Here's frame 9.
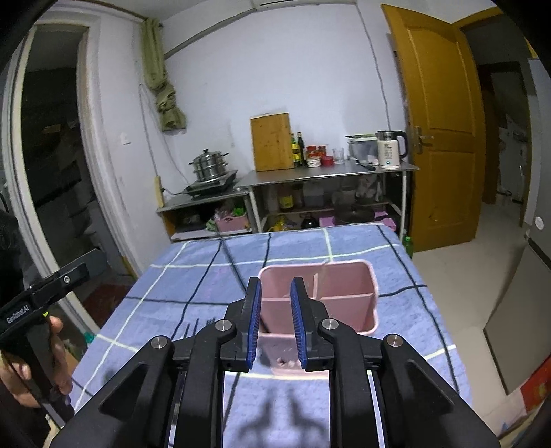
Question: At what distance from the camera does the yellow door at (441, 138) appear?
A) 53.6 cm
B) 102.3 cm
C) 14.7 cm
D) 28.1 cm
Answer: B

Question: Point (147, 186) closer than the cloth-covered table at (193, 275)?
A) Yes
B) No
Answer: B

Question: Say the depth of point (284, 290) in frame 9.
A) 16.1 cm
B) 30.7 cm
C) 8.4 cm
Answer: B

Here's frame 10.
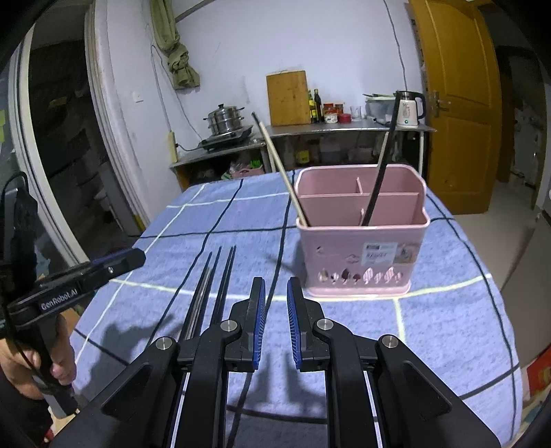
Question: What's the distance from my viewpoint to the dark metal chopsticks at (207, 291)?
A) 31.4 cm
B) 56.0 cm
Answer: A

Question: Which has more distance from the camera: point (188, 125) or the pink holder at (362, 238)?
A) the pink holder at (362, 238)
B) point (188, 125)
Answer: B

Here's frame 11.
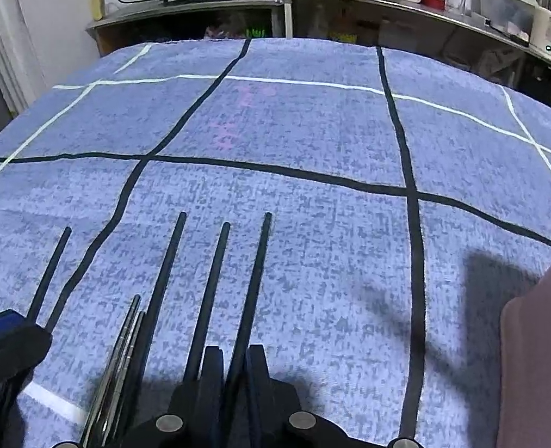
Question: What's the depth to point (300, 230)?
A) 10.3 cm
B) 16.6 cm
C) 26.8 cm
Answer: B

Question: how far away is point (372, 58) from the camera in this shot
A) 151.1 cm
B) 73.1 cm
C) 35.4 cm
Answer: C

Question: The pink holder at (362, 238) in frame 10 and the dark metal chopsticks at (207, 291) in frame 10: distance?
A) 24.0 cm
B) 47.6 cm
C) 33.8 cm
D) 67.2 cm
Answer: A

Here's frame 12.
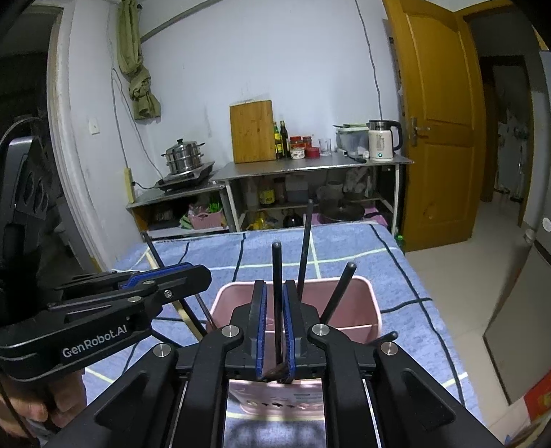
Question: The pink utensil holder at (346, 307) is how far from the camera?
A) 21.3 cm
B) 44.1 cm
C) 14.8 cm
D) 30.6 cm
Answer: A

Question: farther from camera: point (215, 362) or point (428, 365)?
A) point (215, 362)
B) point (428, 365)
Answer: B

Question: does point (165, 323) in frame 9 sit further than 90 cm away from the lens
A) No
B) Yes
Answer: A

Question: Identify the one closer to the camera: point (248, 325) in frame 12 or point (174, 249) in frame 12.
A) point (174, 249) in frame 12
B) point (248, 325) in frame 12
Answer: B

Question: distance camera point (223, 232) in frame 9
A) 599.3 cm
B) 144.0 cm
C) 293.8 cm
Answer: B

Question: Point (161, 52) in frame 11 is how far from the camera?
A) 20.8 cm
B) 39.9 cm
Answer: B

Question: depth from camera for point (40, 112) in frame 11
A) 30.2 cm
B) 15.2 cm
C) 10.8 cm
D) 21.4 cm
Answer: A

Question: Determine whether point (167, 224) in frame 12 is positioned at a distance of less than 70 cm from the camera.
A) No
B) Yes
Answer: A

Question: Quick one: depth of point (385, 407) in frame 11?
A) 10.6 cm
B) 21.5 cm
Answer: A

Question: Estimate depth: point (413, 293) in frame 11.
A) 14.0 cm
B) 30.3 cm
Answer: A

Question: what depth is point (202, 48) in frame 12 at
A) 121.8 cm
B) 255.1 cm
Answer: A

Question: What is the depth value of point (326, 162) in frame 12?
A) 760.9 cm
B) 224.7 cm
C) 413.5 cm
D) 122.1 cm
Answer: D

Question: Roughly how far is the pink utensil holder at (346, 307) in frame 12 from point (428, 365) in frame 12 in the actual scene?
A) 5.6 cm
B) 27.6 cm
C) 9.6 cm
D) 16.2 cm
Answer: D

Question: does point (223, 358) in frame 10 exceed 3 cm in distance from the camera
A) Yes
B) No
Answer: A

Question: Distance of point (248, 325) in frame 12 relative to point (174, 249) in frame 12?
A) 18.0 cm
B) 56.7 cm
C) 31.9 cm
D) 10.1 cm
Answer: B

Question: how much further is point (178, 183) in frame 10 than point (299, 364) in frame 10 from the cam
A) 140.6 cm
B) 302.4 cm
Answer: A

